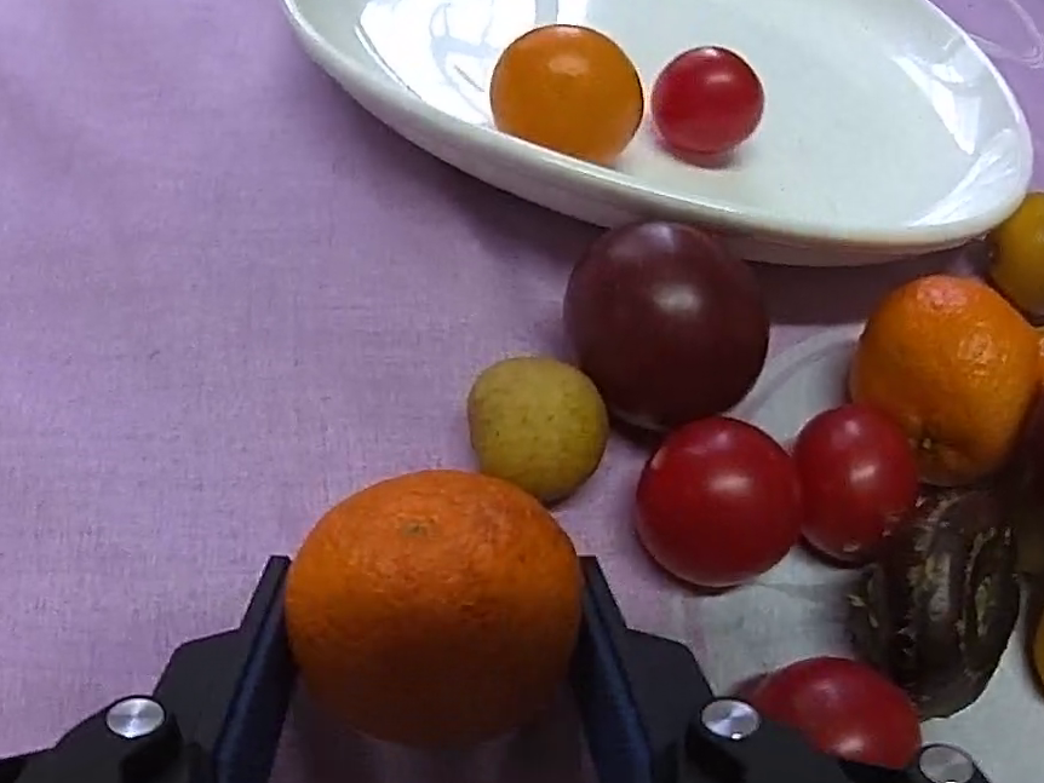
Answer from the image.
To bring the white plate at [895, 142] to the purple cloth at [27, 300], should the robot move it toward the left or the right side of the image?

left

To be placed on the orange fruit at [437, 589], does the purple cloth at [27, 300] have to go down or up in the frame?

down

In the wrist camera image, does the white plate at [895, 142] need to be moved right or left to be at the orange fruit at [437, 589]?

left

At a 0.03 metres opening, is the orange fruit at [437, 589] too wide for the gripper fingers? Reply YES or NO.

YES

